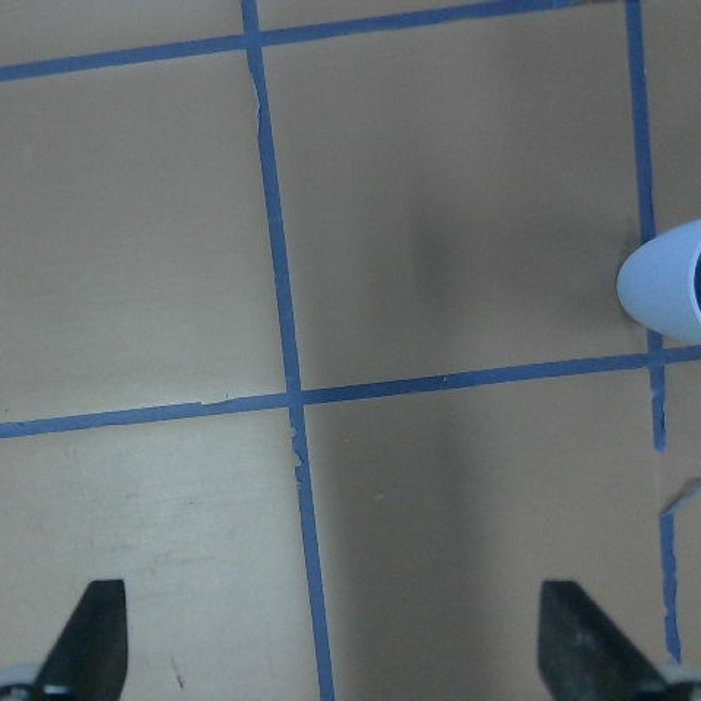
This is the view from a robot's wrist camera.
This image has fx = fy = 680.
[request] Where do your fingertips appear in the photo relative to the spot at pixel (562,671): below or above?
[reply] above
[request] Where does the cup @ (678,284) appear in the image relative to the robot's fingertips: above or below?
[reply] above
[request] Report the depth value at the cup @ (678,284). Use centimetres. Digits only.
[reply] 35.3
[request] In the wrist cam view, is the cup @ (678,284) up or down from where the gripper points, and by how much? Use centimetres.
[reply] up 7.1
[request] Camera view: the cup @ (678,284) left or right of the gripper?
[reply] right
